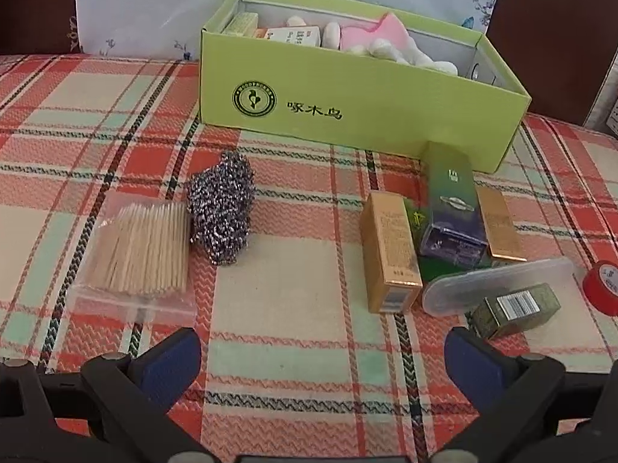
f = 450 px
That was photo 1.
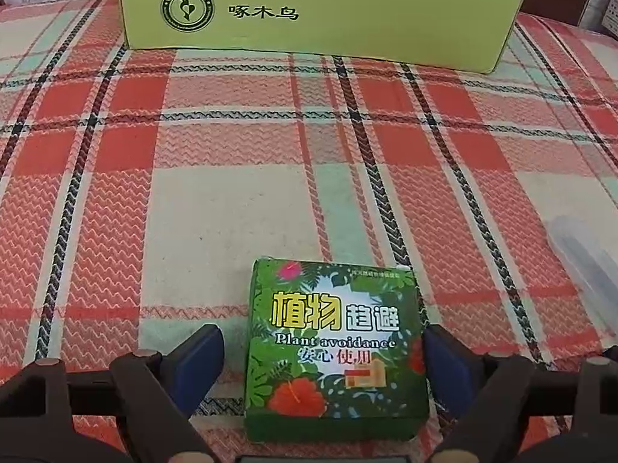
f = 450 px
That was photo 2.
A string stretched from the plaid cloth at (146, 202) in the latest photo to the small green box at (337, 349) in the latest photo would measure 119 mm.
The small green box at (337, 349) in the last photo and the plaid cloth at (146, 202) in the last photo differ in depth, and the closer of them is the small green box.
